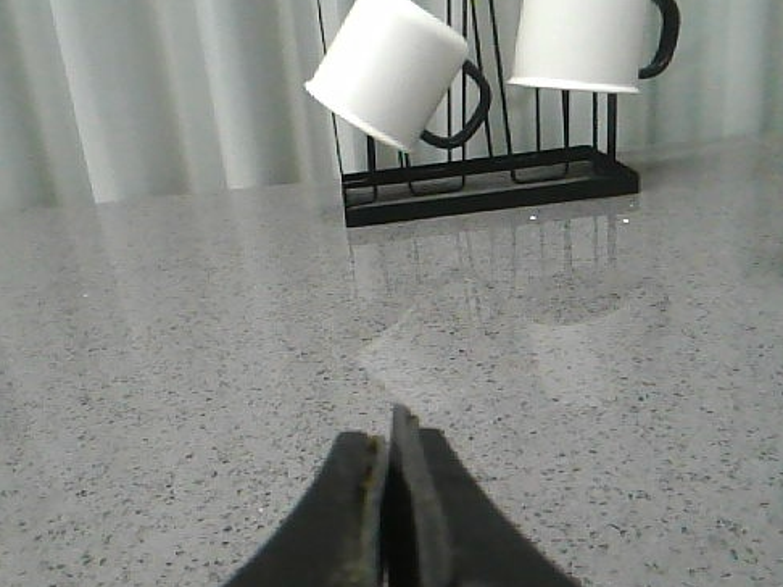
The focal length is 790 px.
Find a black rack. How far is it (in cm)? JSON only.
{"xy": [505, 178], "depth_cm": 70.1}
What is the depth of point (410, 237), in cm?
56.2
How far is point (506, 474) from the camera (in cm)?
28.3
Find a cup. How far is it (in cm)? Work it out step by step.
Position in the image: (390, 65)
Edge pixels: (371, 136), (442, 23)
Size in pixels = sqrt((442 - 371)**2 + (136 - 23)**2) = 133 px
True size ~ 8.8 cm
Depth = focal length * true size / size in pixels = 790 * 8.8 / 133 = 52.3 cm
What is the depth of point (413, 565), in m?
0.089
